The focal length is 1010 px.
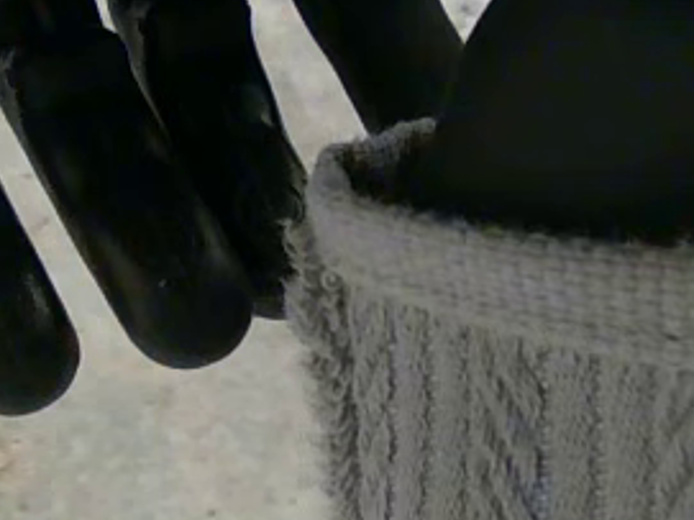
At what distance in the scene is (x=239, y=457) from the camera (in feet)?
2.21

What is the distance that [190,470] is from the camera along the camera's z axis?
26.12 inches

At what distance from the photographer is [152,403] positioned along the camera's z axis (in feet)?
2.18

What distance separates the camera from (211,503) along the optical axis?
0.66 metres
